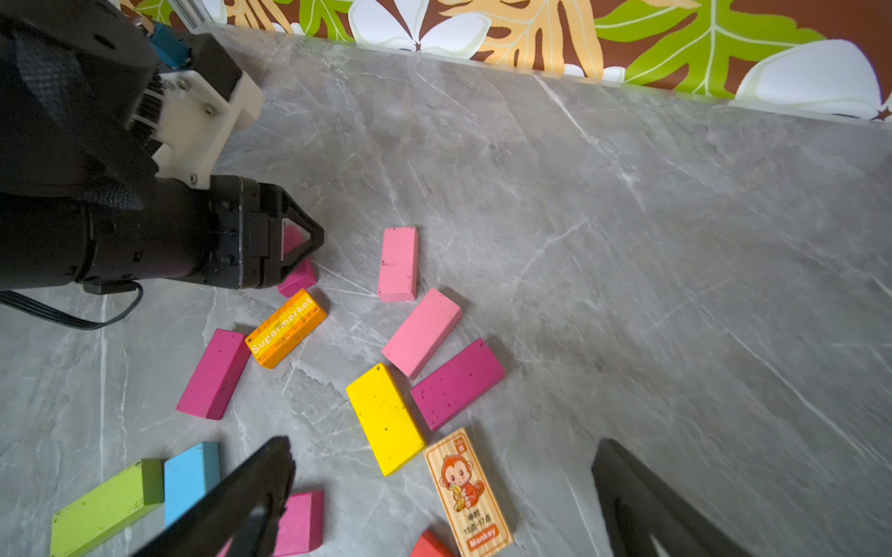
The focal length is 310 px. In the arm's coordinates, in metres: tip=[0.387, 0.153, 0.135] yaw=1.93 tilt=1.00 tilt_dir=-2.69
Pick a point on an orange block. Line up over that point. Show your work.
Orange block: pixel (286, 328)
Going straight down, the gripper lands at: (470, 466)
Offset right in the picture ~ -0.143 m
Offset up in the picture ~ 0.087 m
Picture right, in the arm's axes = (cos(yaw), sin(yaw)) = (cos(1.93), sin(1.93)) = (-0.352, 0.936)
Picture up, in the arm's axes = (-sin(yaw), cos(yaw)) = (-0.936, -0.352)
Move = offset right * picture right + offset up * picture up = -0.143 * (-0.352, 0.936) + 0.087 * (-0.936, -0.352) = (-0.031, -0.164) m
Goal = tip + move = (0.387, 0.153) + (-0.031, -0.164) = (0.356, -0.011) m
Length of the move = sqrt((-0.031)**2 + (-0.164)**2) = 0.167 m
Lined up to begin with (within 0.02 m)? 0.167 >= 0.02, so no
